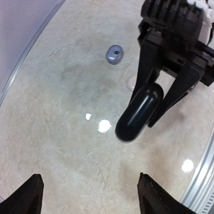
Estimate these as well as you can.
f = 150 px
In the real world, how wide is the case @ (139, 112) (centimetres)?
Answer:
2.4 cm
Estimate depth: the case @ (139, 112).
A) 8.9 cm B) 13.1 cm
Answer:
B)
